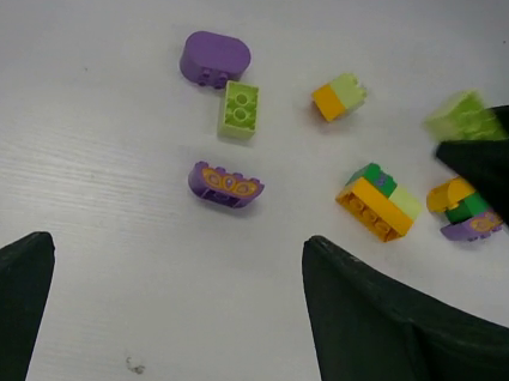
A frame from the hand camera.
Q1. Would it be a mistake to describe the lime-and-orange lego at <359, 198> as being to the left of the lime-green brick at <237, 122> in this photo?
A1. Yes.

Q2. To line the lime-green brick at <237, 122> up horizontally with the lime-and-orange lego at <359, 198> in the image, which way should it slide, right or left?
A2. Right.

Q3. In image coordinates where y increases downward, which object has the smaller y value: the purple rounded lego at <213, 58> or the lime-and-orange lego at <359, 198>?
A3. The purple rounded lego.

